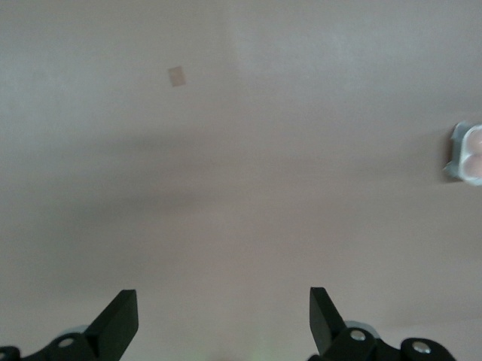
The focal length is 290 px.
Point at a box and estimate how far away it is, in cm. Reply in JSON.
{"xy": [467, 153], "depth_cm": 50.5}
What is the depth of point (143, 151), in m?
0.52
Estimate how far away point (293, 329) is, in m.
0.65
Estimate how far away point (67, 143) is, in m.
0.51
